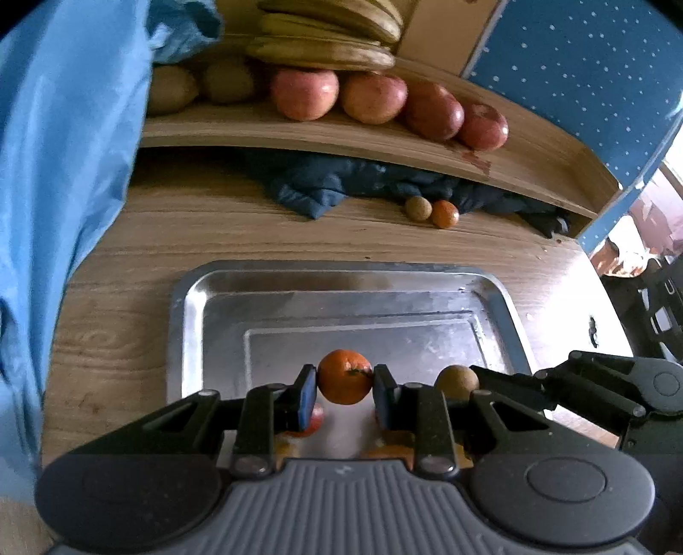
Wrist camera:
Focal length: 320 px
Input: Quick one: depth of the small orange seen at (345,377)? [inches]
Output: 5.7 in
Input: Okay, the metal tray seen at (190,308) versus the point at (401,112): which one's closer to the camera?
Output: The metal tray seen at (190,308)
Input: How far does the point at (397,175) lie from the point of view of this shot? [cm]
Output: 31.0 cm
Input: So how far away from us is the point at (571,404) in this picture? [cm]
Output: 13.4 cm
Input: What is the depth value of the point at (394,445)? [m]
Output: 0.199 m
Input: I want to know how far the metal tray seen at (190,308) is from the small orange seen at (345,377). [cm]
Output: 12.7 cm
